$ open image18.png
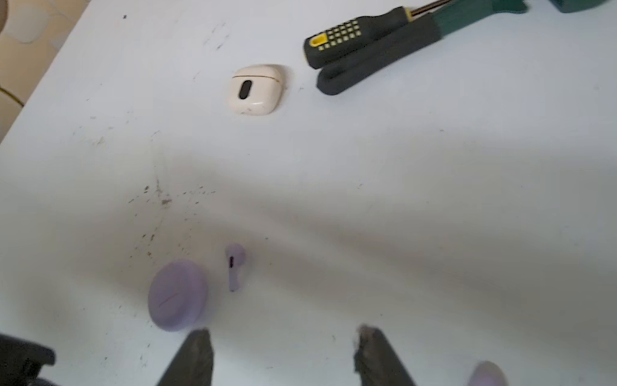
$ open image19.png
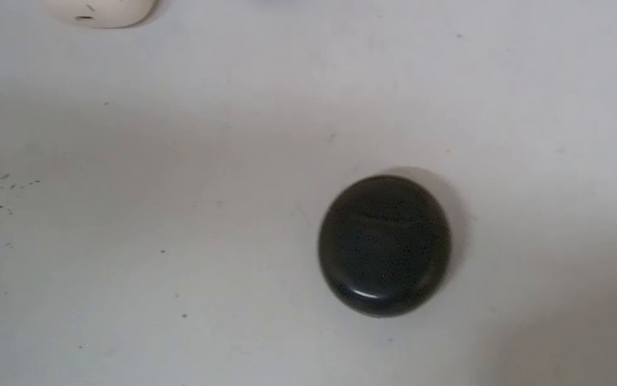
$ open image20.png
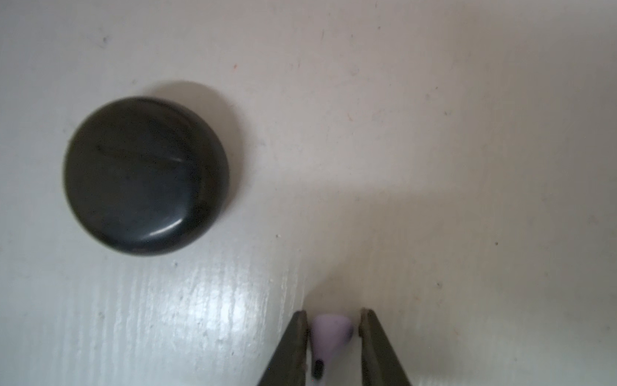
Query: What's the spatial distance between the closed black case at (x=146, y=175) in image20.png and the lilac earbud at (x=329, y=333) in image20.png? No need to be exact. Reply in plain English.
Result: Close to 8 centimetres.
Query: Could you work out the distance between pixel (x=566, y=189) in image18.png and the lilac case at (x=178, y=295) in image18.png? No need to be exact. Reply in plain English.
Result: Straight line: 27 centimetres.
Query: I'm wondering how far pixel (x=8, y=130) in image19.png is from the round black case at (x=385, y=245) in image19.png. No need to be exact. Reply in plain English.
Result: The distance is about 19 centimetres.
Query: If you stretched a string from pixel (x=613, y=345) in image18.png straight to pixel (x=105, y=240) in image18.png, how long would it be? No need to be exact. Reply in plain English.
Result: Roughly 39 centimetres in a straight line.
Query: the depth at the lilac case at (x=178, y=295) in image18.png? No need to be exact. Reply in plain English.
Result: Its depth is about 32 centimetres.
